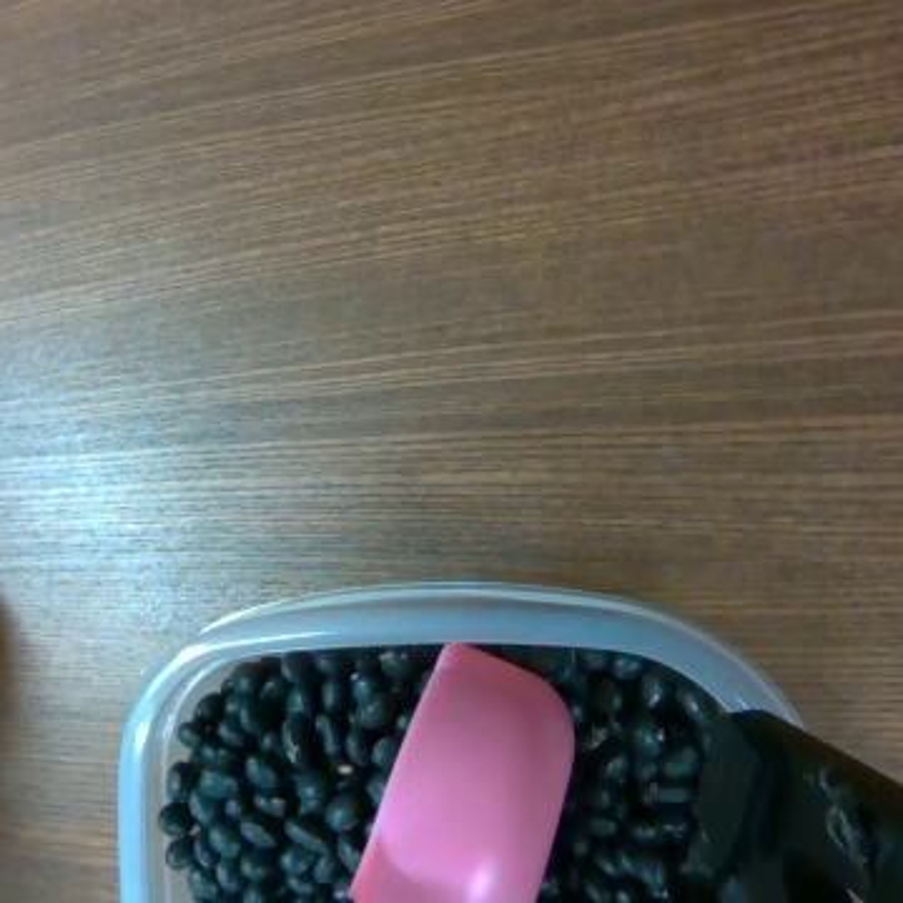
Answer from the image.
- Up/down to aim the jaws at the pink scoop at (467, 823) (camera frame): down
- sideways move to the pink scoop at (467, 823): right 1 in
- the bowl at (422, 613) ahead of fingertips along the gripper's pointing direction: 3 in
